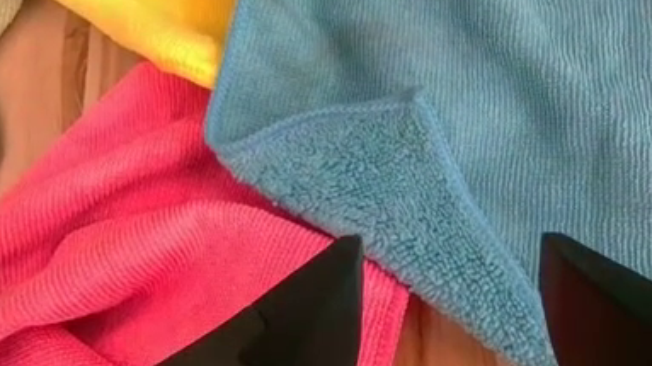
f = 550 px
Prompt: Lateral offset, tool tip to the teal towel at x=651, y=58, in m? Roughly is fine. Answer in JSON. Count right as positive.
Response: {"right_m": 0.08}

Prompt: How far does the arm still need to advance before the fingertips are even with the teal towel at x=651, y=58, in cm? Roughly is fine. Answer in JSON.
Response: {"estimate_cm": 10}

